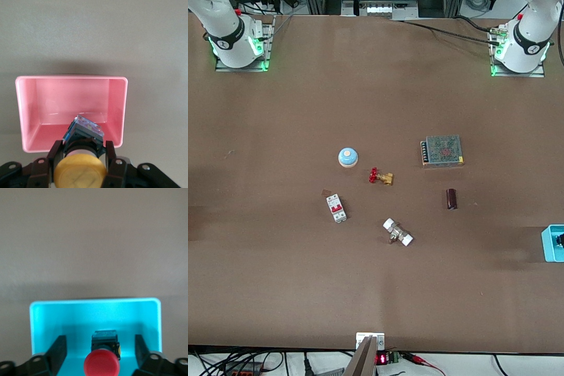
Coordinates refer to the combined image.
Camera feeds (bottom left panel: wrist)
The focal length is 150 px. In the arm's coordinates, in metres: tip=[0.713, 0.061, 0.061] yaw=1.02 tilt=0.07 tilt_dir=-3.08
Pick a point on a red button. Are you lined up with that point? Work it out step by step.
Red button: pixel (102, 363)
Spot straight below the gripper: (105, 322)
Offset right in the picture: about 0.002 m
Offset up in the picture: about -0.017 m
Picture right, in the arm's axes = (cos(yaw), sin(yaw)) = (cos(1.02), sin(1.02)) = (0.523, 0.852)
Picture up, in the arm's axes = (-sin(yaw), cos(yaw)) = (-0.852, 0.523)
Move = offset right * picture right + offset up * picture up = 0.002 * (0.523, 0.852) + (-0.017) * (-0.852, 0.523) = (0.016, -0.007) m
Goal = tip + move = (0.713, 0.061) + (0.016, -0.007) = (0.729, 0.054) m
Distance to move = sqrt(0.016^2 + (-0.007)^2) = 0.017 m
Lined up (within 0.02 m)? 0.017 < 0.02, so yes
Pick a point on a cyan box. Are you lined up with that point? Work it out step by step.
Cyan box: pixel (95, 317)
Spot straight below the gripper: (105, 322)
Offset right in the picture: about -0.015 m
Offset up in the picture: about 0.009 m
Picture right, in the arm's axes = (cos(yaw), sin(yaw)) = (cos(1.02), sin(1.02)) = (0.523, 0.852)
Picture up, in the arm's axes = (-sin(yaw), cos(yaw)) = (-0.852, 0.523)
Move = offset right * picture right + offset up * picture up = -0.015 * (0.523, 0.852) + 0.009 * (-0.852, 0.523) = (-0.016, -0.008) m
Goal = tip + move = (0.713, 0.061) + (-0.016, -0.008) = (0.697, 0.053) m
Distance to move = sqrt((-0.016)^2 + (-0.008)^2) = 0.018 m
Lined up (within 0.02 m)? 0.018 < 0.02, so yes
